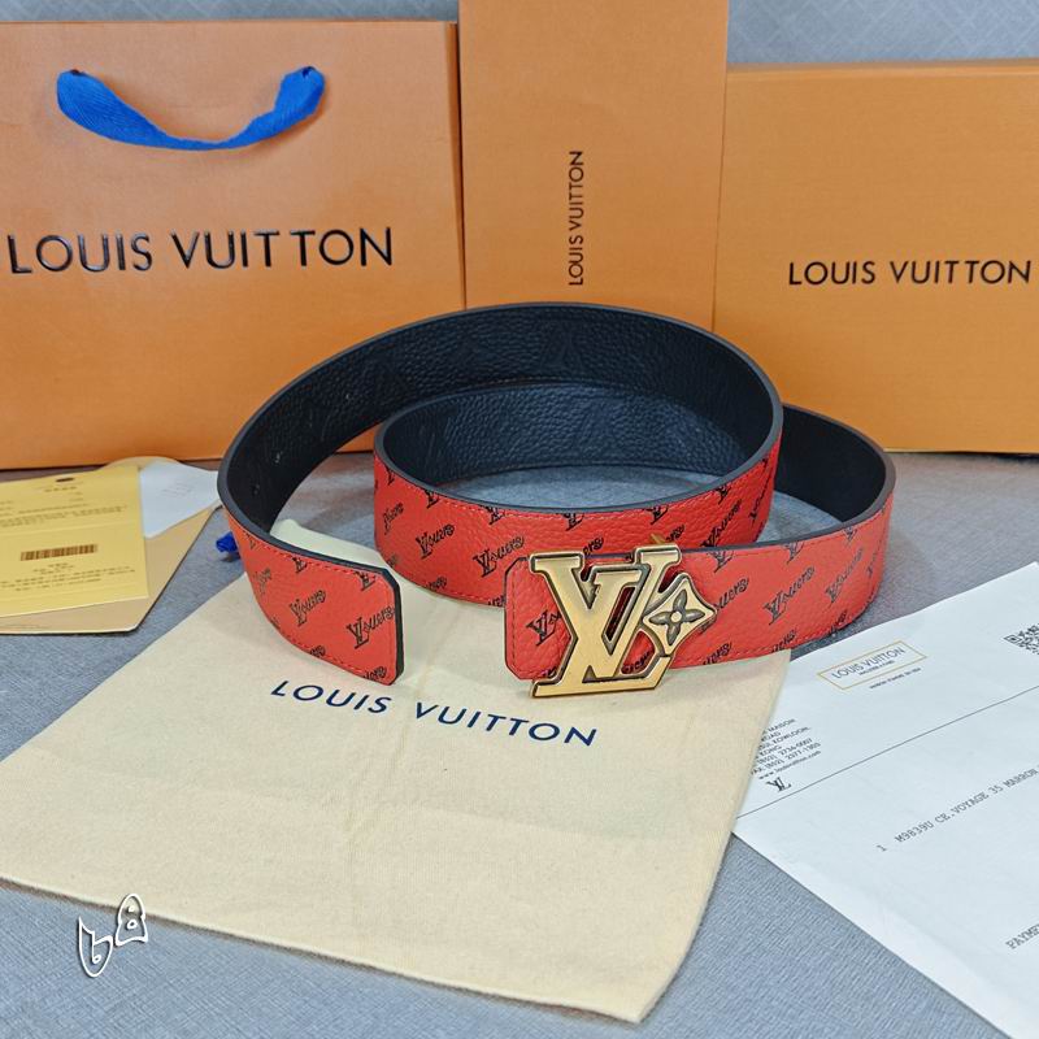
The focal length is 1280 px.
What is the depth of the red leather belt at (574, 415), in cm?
48.5
